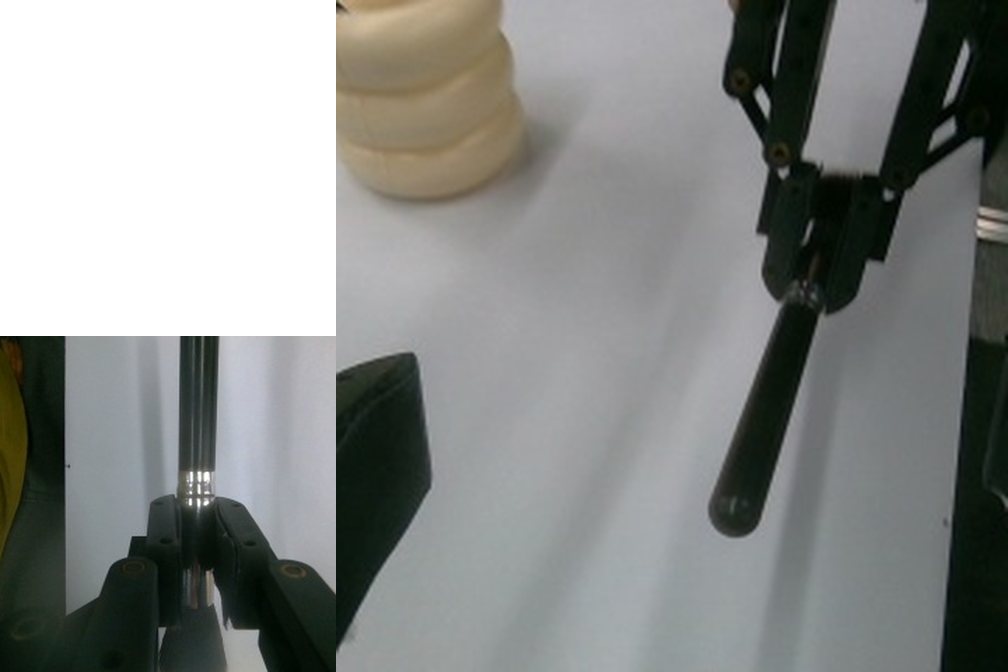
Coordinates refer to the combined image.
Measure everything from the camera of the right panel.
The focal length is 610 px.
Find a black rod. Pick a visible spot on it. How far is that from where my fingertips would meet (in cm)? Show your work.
Where the fingertips would meet: pixel (696, 377), depth ≈ 11.4 cm
Black rod: pixel (768, 413), depth ≈ 15.0 cm
Forward = object depth − fingertip depth = 15.0 − 11.4 = 3.6 cm
Right of the fingertips ≈ 2.1 cm
Down from the fingertips ≈ 1.1 cm
Total distance = √(forward² + right² + down²) = √(3.6² + 2.1² + 1.1²) = 4.3 cm
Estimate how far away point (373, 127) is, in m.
0.288
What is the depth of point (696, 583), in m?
0.214
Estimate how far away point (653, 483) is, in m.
0.236
